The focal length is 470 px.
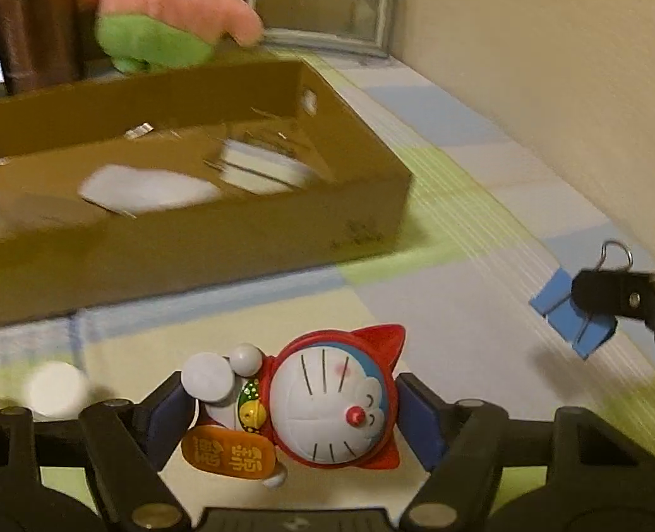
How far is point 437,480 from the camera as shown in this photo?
0.231 ft

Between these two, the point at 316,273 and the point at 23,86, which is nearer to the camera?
the point at 316,273

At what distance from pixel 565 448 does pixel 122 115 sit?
1.369 feet

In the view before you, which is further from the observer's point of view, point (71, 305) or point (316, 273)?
point (316, 273)

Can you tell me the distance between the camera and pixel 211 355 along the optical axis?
134 millimetres

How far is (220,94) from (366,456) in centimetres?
36.6

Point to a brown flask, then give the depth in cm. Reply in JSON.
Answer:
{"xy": [34, 16], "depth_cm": 39.5}

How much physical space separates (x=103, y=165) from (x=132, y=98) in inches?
2.67

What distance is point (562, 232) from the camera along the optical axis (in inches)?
14.73

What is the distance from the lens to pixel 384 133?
1.501ft

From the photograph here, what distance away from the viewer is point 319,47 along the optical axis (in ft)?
1.970

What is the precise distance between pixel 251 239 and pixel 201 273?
36 mm

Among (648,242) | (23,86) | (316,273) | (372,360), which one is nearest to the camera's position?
(372,360)

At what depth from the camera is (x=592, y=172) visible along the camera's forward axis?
0.414m

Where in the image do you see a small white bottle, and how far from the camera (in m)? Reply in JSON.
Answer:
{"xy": [55, 389], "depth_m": 0.186}

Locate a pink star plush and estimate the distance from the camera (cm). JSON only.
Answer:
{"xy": [176, 11], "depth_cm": 45.1}

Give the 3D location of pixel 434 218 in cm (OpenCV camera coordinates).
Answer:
(8.3, -3.7, 36.1)

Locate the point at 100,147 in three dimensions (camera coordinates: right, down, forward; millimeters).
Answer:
(-203, -107, 381)

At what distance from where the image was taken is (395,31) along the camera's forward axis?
2.057 feet

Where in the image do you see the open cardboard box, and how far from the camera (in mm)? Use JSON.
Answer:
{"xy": [157, 269], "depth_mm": 253}

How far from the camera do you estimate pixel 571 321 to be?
197 mm
